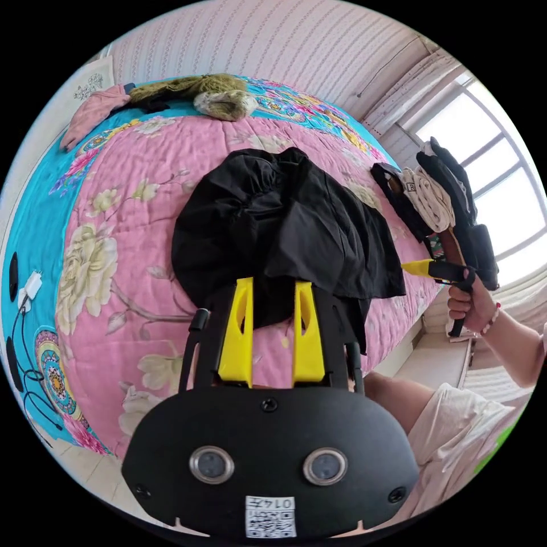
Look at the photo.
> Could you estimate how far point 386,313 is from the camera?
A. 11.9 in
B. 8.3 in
A
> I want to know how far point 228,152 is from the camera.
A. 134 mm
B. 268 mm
B
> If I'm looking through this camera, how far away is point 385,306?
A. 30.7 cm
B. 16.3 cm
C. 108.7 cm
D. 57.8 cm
A
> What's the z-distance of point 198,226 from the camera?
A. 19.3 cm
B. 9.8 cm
A
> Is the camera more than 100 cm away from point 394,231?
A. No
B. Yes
A
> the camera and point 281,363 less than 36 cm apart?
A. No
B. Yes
B
